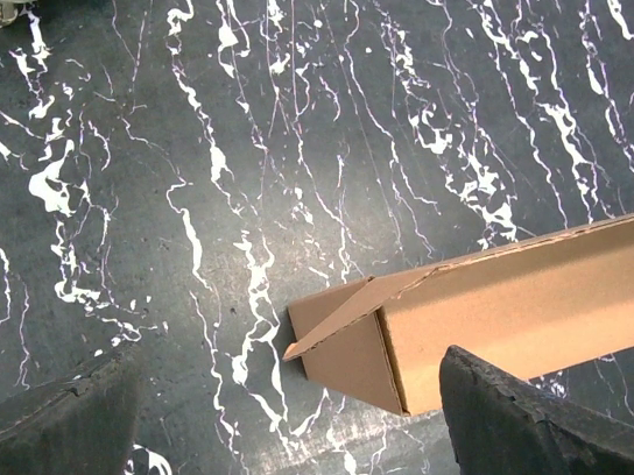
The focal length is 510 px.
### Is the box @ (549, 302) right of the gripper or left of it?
right

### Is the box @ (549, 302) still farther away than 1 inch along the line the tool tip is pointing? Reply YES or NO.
YES

